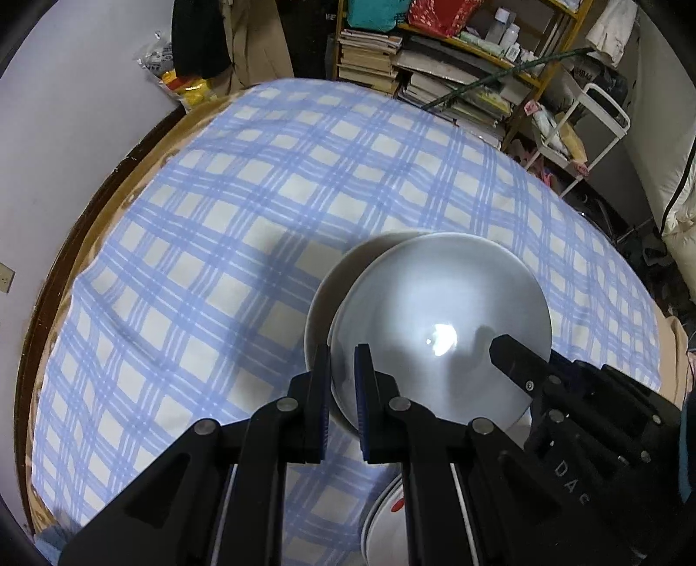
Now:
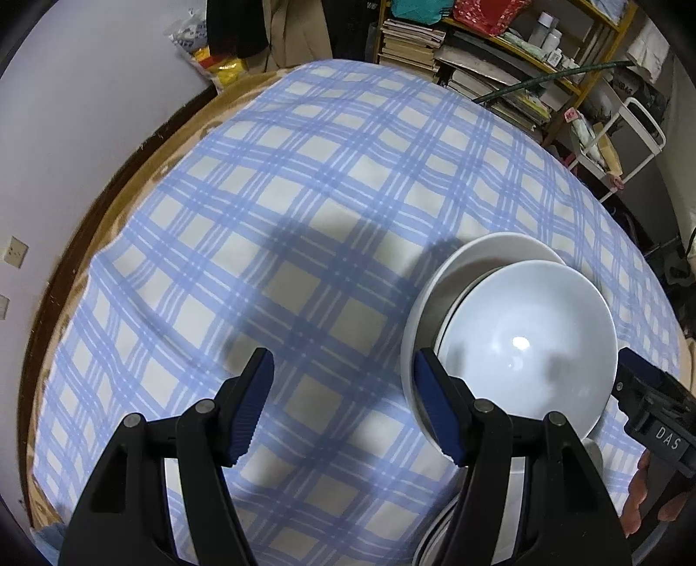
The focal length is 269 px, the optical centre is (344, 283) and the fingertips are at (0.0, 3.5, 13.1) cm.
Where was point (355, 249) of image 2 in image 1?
[280, 259]
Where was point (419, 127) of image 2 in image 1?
[350, 139]
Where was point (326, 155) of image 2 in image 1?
[260, 177]
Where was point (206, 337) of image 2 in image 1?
[165, 340]
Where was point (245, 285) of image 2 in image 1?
[192, 295]
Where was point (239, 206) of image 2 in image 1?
[188, 228]
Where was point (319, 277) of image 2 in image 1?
[250, 285]
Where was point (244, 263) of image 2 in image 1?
[192, 277]
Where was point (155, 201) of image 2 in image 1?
[123, 228]
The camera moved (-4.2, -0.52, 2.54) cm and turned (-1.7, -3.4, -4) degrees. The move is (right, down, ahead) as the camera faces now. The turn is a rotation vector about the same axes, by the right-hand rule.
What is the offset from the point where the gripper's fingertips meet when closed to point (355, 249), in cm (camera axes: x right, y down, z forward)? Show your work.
Same point in image 1: (280, 259)
Lens distortion: small
With the camera's turn undone = (280, 259) rotated by (1.7, 3.4, 4) degrees = (299, 247)
Parallax in x = 299 − 355 = -56 px
Pixels from centre = 299 − 344 = -45 px
Depth = (focal length × move right − pixels from centre × move ahead) / parallax = (269 × (-4.2) − (-45) × 2.54) / (-56) = (-1129.8 − (-114.3)) / (-56) = -1015.5 / (-56) = 18.1 cm
Right of the camera = (x − centre x) × depth / focal length = (355 − 344) × 18.1 / 269 = 0.7 cm
Down from the camera = (y − centre y) × depth / focal length = (249 − 283) × 18.1 / 269 = -2.3 cm
Offset = (right, down, depth) − fingertips = (0.7, -2.3, 18.1) − (0.0, 3.5, 13.1) = (0.7, -5.8, 5.0) cm
Between the fingers? no
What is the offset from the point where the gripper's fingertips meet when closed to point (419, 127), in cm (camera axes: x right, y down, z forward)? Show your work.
Same point in image 1: (350, 139)
Lens distortion: too large to triangulate
Depth by eye ≈ 22.9 cm
Right of the camera ≈ 7.5 cm
Down from the camera ≈ -15.6 cm
Offset = (right, down, depth) − fingertips = (7.5, -15.6, 22.9) − (0.0, 3.5, 13.1) = (7.5, -19.1, 9.8) cm
Between the fingers? no
